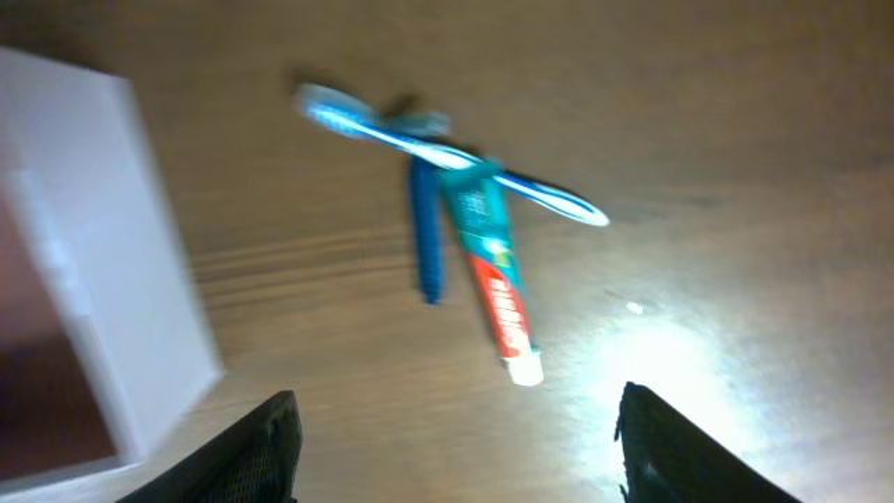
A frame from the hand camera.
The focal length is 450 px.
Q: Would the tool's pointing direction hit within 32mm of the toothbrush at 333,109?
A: Nope
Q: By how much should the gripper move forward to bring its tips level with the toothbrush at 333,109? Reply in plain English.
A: The forward offset of the toothbrush at 333,109 from the gripper's fingertips along the tool axis is 191mm.
